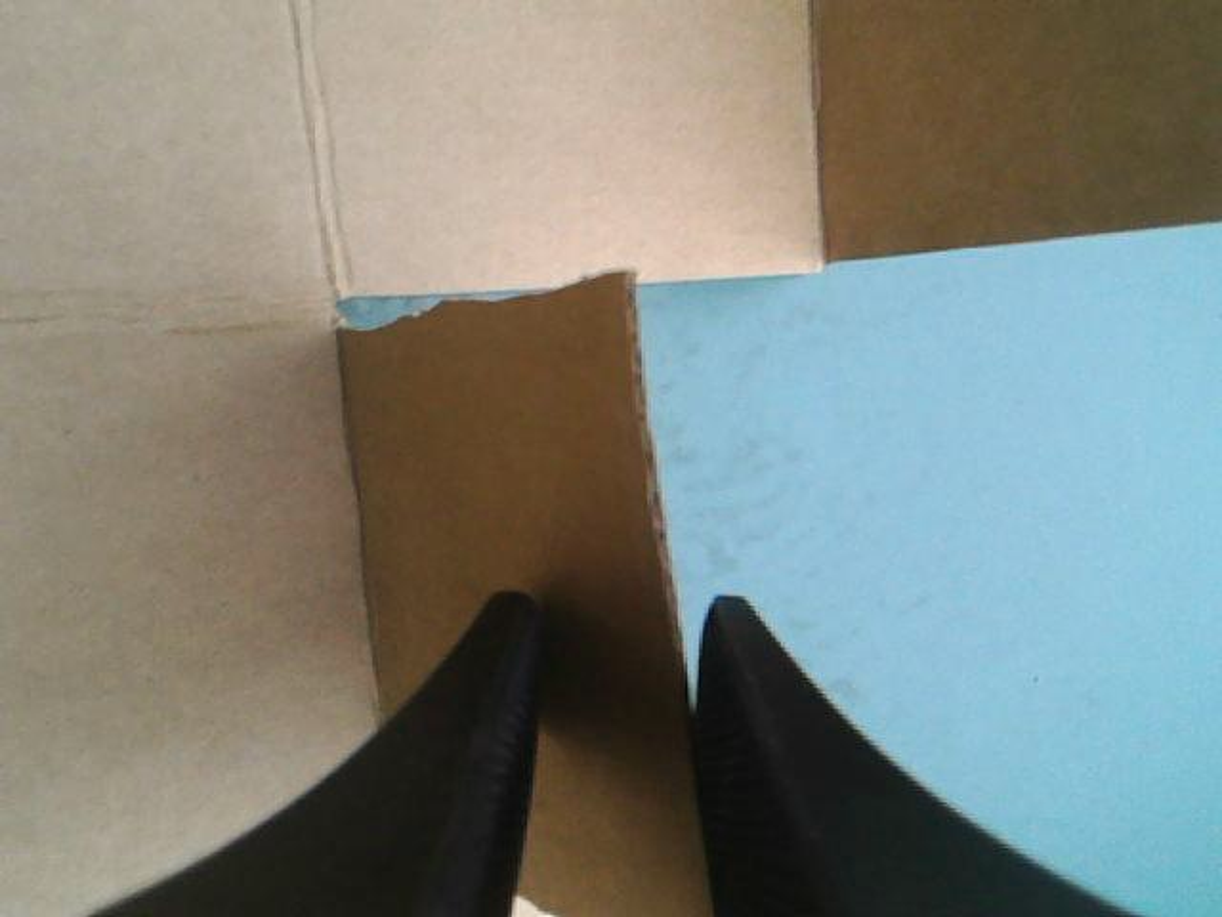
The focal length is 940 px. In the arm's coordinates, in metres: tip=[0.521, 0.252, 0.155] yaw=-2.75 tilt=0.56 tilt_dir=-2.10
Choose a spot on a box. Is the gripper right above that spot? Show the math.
Box: pixel (172, 476)
Going straight down, the gripper lands at: (618, 662)
Error right in the image ≈ -0.050 m
Error up in the image ≈ 0.018 m
Image right, in the arm's axes = (cos(yaw), sin(yaw)) = (cos(-2.75), sin(-2.75)) = (-0.924, -0.382)
Image up, in the arm's axes = (-sin(yaw), cos(yaw)) = (0.382, -0.924)
Move = error right × image right + error up × image up = -0.050 × (-0.924, -0.382) + 0.018 × (0.382, -0.924) = (0.053, 0.002) m
Goal = tip + move = (0.521, 0.252) + (0.053, 0.002) = (0.574, 0.254) m
Length of the move = √(0.053² + 0.002²) = 0.053 m
Lined up (within 0.02 m)? 0.053 ≥ 0.02, so no
